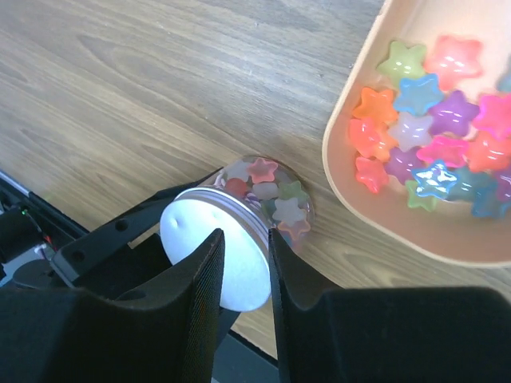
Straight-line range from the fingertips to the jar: 5.1 cm.
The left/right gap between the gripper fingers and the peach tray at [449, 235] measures 10.1 cm to the right.
